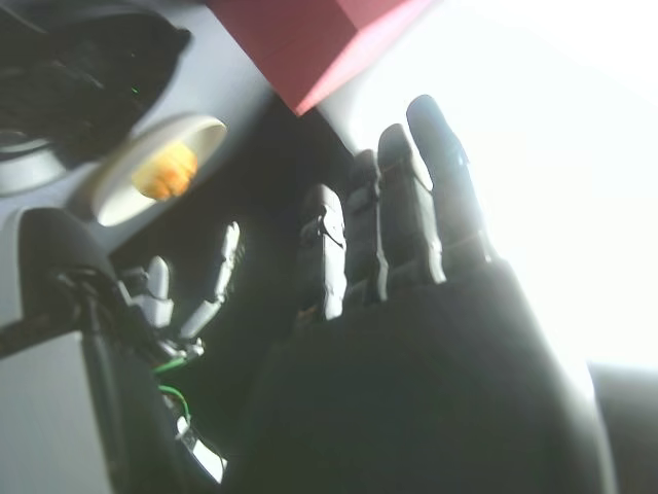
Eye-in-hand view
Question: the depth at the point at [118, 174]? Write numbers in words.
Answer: thirty-five centimetres

